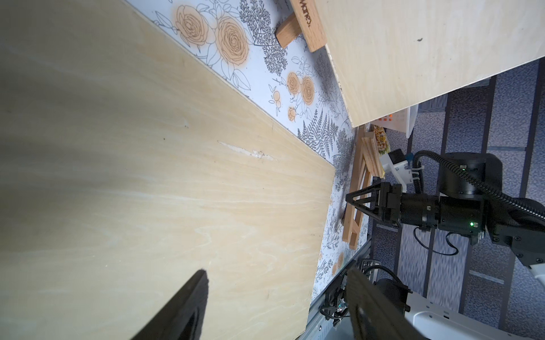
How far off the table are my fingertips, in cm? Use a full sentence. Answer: To bring its tips level with the table, the hand must descend 10.9 cm.
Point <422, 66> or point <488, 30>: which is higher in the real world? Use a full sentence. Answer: Of point <422, 66> and point <488, 30>, point <488, 30> is higher.
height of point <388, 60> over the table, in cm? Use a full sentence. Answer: Relative to the table, the height of point <388, 60> is 10.8 cm.
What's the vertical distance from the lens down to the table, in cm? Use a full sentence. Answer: The camera is 16.4 cm above the table.
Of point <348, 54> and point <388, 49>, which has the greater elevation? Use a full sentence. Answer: The one that's higher is point <388, 49>.
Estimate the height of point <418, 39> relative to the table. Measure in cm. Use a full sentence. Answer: Point <418, 39> is 13.7 cm above the table.
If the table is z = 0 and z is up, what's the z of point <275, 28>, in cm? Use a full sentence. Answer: Point <275, 28> is 0.0 cm above the table.
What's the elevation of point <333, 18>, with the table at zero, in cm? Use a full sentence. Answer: Measured up from the table, point <333, 18> is at 6.6 cm.
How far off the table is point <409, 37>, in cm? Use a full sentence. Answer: Relative to the table, the height of point <409, 37> is 13.0 cm.
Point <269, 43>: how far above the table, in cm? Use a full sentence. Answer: Measured up from the table, point <269, 43> is at 0.0 cm.
